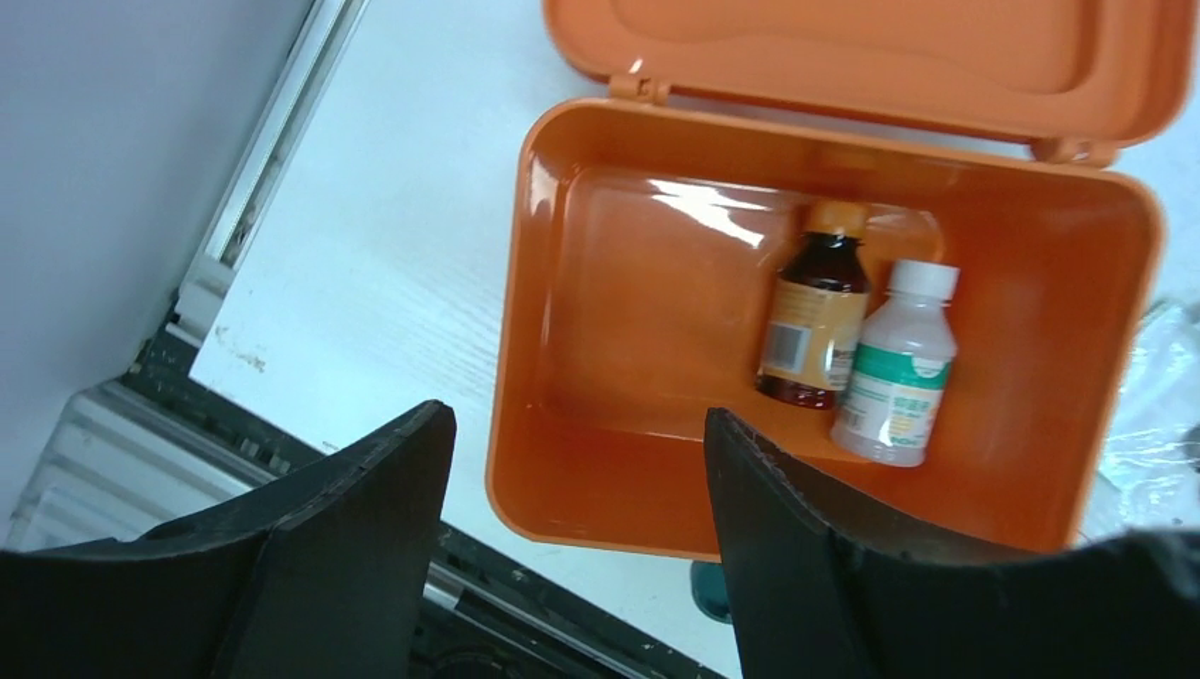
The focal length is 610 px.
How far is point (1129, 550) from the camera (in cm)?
3.3
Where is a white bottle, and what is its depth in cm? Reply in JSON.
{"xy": [906, 352], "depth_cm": 29.0}
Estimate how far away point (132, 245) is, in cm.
31.8
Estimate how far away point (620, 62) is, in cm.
20.6
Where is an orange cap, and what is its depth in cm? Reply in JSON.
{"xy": [835, 218], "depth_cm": 29.0}
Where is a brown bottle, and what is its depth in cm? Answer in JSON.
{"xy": [818, 303], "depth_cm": 28.9}
